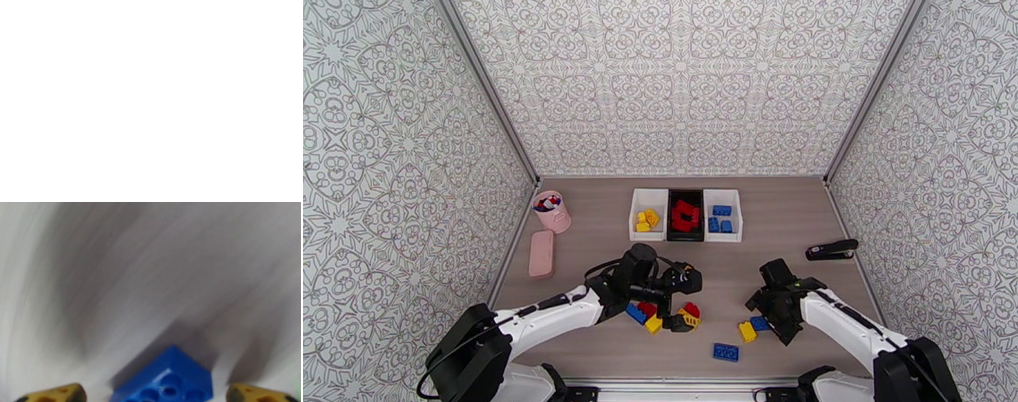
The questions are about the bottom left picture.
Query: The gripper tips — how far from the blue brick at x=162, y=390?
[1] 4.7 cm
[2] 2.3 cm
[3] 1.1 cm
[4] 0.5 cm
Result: [2] 2.3 cm
